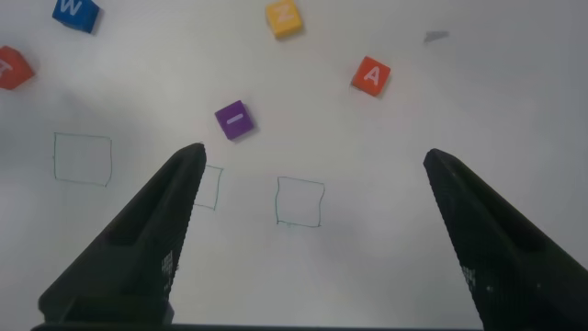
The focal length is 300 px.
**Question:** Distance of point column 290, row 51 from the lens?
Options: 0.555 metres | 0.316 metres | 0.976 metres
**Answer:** 0.316 metres

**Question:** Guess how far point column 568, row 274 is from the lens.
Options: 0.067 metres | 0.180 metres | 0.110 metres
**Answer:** 0.067 metres

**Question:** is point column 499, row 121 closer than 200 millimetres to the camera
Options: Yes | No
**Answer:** No

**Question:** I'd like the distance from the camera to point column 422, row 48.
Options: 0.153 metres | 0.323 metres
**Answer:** 0.323 metres

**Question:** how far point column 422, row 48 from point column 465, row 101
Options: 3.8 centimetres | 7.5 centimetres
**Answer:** 7.5 centimetres

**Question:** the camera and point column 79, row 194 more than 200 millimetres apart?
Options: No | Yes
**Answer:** Yes

